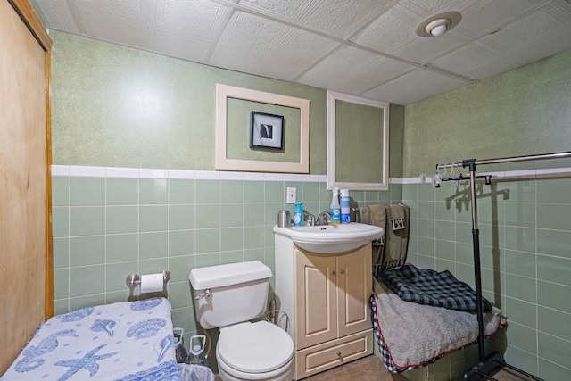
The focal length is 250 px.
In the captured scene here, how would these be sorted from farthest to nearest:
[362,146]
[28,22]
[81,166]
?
[362,146] → [81,166] → [28,22]

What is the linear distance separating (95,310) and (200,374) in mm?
639

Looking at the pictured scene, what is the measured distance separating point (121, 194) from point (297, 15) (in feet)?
4.44

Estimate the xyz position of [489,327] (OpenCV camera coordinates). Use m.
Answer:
(1.35, 0.90, 1.68)

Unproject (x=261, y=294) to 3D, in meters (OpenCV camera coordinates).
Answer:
(-0.15, 0.67, 1.63)

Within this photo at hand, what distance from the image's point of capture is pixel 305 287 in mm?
1688

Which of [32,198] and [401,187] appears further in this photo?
[401,187]

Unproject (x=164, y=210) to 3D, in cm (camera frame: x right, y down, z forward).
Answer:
(-75, 12, 159)

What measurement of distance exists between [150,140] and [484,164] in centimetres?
225

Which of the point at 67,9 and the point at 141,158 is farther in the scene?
the point at 141,158

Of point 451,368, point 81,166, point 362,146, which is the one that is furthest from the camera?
point 362,146

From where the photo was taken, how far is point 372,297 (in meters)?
1.91

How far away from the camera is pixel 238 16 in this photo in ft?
4.03

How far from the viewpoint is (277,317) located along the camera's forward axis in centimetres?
184

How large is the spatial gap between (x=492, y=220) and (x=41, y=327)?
2.75 meters

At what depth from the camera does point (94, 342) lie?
1058mm

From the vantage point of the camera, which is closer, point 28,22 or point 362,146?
point 28,22

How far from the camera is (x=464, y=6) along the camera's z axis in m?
1.15

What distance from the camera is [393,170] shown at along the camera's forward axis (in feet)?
8.08

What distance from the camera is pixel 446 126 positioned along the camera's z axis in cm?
217

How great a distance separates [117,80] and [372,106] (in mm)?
1968

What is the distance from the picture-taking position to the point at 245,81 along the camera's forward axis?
180cm

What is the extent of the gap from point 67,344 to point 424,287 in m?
2.22
